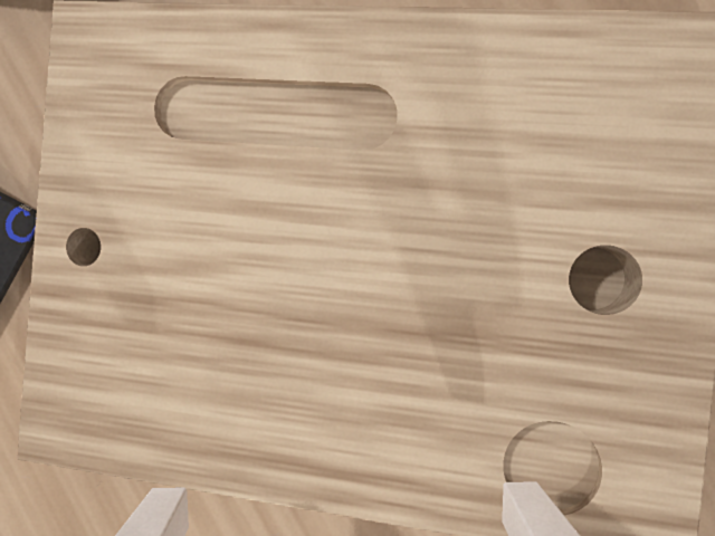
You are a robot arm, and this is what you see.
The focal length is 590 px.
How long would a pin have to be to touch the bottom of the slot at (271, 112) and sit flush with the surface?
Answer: around 4 millimeters
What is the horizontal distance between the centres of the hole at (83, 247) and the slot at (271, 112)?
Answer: around 69 millimeters
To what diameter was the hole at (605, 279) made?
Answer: around 18 millimeters
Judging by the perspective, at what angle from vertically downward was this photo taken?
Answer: around 10°
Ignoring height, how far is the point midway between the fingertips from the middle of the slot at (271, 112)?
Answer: around 100 millimeters
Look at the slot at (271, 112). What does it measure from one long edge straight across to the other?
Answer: around 18 millimeters
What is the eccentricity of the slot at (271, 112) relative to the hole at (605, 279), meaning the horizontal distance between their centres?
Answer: around 100 millimeters
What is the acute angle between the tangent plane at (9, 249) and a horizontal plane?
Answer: around 24°
